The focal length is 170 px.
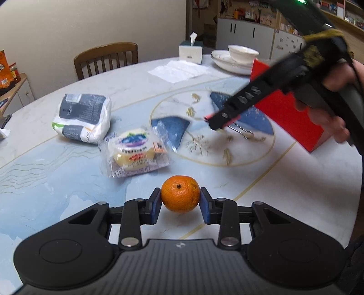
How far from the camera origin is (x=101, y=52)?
3.032 feet

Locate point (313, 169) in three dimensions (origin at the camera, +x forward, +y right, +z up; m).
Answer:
(0.232, 0.236, -0.031)

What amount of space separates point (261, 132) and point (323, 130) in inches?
4.90

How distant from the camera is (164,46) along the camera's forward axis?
120.9cm

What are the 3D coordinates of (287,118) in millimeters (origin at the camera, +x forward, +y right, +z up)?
(293, 218, 66)

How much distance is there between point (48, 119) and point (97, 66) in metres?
0.889

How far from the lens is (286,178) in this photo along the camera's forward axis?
0.220m

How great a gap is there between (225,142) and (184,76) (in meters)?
0.297

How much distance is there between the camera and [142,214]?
0.327 ft

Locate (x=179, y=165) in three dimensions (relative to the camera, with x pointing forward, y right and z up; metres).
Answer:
(0.238, 0.000, -0.020)

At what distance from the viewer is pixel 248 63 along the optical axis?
1.652 ft

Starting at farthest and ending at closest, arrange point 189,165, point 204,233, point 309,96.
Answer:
point 189,165 > point 204,233 > point 309,96

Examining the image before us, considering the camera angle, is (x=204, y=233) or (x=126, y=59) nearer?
(x=204, y=233)

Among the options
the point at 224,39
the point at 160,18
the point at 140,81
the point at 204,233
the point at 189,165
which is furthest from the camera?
the point at 224,39

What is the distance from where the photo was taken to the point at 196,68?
0.535 metres

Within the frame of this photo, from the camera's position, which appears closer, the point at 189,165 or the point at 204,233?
the point at 204,233

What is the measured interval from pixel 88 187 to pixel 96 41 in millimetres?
1142

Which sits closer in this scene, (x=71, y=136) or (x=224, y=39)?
(x=71, y=136)

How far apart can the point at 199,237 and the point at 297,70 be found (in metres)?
0.184

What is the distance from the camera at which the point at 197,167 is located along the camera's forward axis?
9.30 inches

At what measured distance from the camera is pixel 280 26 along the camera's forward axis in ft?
4.586

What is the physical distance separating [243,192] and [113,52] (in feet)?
3.892

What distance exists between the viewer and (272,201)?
19.4 cm
